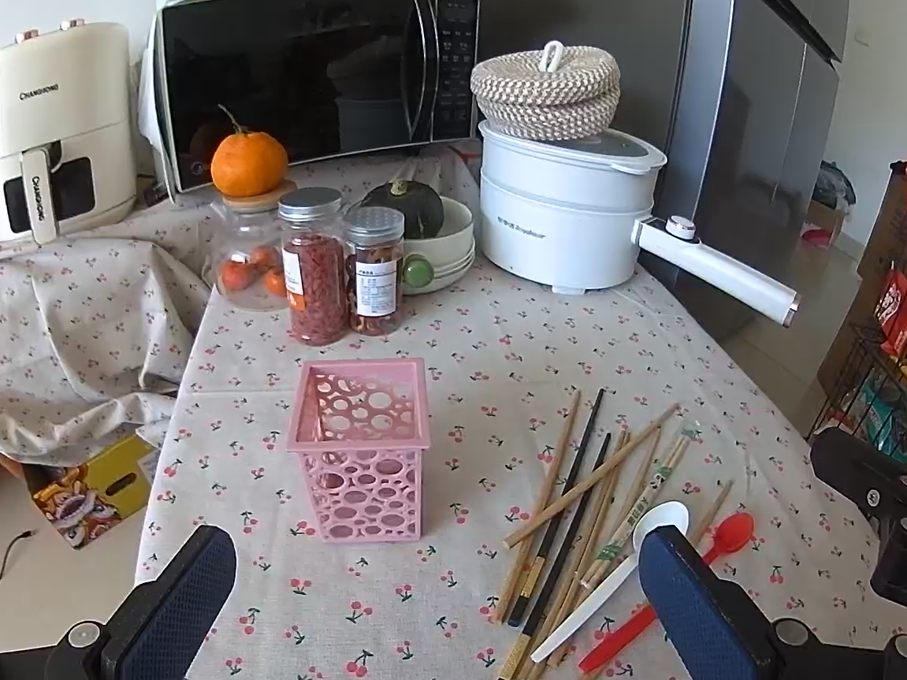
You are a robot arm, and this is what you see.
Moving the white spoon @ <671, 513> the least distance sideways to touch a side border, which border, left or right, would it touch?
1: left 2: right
2: right
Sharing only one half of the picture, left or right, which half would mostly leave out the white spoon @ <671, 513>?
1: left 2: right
1: left
